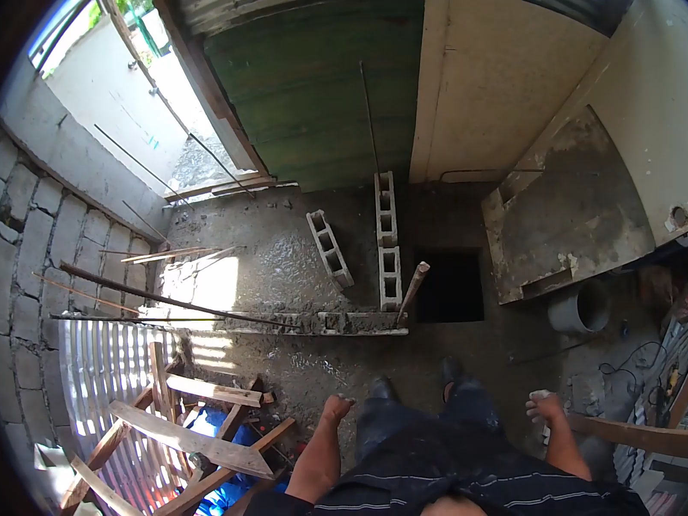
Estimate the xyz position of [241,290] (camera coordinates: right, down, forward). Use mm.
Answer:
(-618, 192, 1504)

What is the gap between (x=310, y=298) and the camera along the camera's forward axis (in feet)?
4.639

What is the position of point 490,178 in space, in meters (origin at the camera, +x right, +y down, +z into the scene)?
(0.897, -0.511, 1.420)

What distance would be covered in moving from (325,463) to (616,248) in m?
1.088

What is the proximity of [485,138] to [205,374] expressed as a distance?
2047 millimetres

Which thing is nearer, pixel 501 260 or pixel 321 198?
pixel 501 260

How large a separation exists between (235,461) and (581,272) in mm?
1519

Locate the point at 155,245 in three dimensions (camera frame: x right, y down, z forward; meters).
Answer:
(-1.415, -0.106, 1.611)

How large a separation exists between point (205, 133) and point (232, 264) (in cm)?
212.0

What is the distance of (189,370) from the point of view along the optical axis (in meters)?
1.404

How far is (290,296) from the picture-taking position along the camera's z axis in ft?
4.733

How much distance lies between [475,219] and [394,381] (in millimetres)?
1037

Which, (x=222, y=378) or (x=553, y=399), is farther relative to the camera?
(x=222, y=378)

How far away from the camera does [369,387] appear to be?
123.1 centimetres

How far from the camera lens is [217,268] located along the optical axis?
5.126 feet

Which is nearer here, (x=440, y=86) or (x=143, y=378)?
(x=440, y=86)

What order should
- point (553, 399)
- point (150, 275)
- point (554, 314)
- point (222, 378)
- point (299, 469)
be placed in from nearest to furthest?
point (299, 469) < point (553, 399) < point (554, 314) < point (222, 378) < point (150, 275)

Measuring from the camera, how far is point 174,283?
1575 millimetres

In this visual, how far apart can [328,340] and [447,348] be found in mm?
626

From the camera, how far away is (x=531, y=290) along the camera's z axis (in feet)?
3.499

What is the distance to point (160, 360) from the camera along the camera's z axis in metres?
1.118

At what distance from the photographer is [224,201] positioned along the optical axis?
173.9 cm

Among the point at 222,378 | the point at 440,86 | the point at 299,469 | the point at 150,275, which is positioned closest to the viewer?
the point at 299,469
